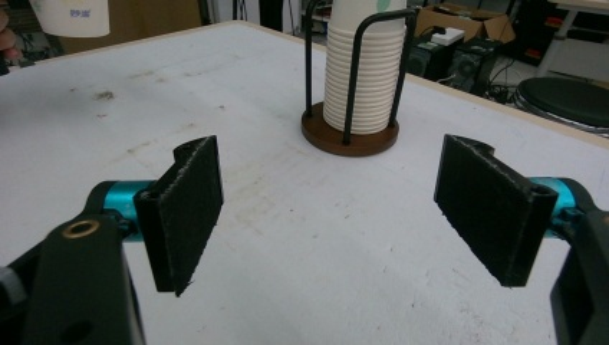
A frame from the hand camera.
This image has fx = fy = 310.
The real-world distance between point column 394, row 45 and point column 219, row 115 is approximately 21 cm.
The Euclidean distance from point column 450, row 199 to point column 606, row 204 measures 27 cm.
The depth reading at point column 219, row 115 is 37 cm.
